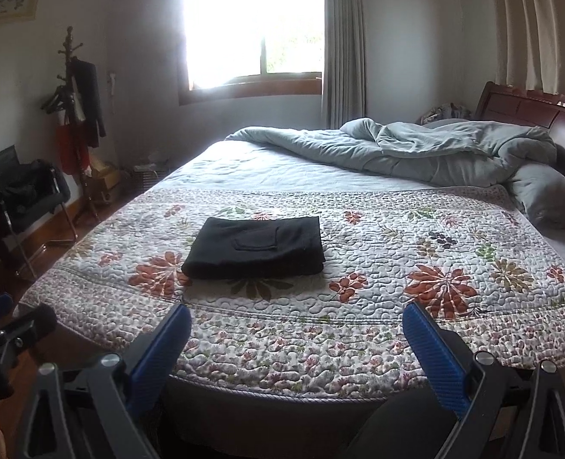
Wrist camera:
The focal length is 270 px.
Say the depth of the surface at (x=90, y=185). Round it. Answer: It's about 196 centimeters away.
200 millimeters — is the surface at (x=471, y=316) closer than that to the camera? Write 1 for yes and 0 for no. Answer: 0
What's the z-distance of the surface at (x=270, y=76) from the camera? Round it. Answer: 214 centimeters.
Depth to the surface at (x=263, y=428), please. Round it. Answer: Somewhere near 34 centimeters.
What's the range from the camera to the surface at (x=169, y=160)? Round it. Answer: The camera is 250 centimeters from the surface at (x=169, y=160).
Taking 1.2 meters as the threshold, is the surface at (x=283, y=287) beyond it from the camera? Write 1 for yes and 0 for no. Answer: 0
